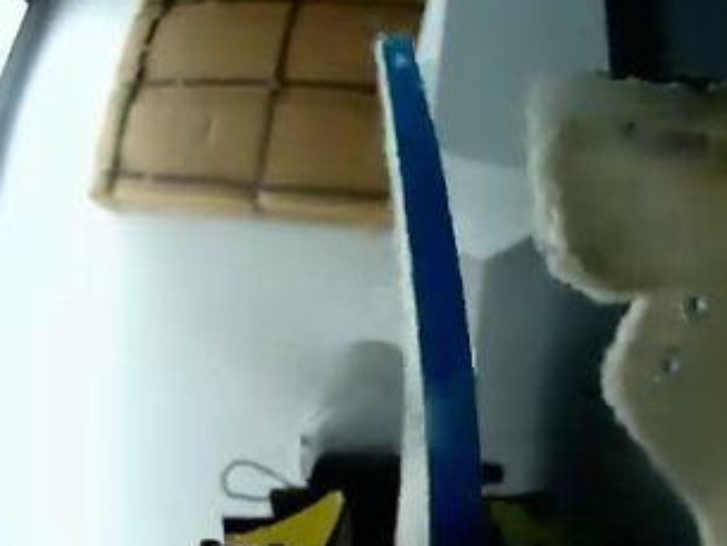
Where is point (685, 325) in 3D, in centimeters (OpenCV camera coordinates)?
(8.6, 1.3, 11.5)

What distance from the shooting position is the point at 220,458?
1489mm

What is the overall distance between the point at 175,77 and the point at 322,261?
32.21 inches

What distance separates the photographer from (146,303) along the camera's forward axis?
1559 mm

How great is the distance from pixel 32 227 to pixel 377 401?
1.845m

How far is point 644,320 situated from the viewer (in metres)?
0.119

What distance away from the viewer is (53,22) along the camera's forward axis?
68.66 inches

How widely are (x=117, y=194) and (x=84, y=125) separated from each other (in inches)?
16.61

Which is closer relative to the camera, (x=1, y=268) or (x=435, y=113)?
(x=435, y=113)

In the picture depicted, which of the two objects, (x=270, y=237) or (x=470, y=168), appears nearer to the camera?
(x=470, y=168)

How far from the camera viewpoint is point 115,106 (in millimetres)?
1538

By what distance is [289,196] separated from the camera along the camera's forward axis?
147.3cm

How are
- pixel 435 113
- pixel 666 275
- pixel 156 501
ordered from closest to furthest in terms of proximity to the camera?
1. pixel 666 275
2. pixel 435 113
3. pixel 156 501

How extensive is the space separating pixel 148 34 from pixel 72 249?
2.636 feet

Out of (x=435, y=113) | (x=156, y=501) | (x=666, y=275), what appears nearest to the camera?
(x=666, y=275)

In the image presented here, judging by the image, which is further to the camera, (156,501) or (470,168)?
(156,501)

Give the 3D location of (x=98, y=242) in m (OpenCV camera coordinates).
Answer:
(-0.924, -0.125, 1.592)

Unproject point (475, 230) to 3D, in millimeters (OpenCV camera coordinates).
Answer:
(121, -48, 541)

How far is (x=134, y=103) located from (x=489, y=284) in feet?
4.699

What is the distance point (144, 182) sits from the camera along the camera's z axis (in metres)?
1.511

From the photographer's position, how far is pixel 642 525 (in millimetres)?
229

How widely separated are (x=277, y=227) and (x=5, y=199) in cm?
117.0

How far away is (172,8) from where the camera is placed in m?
1.591
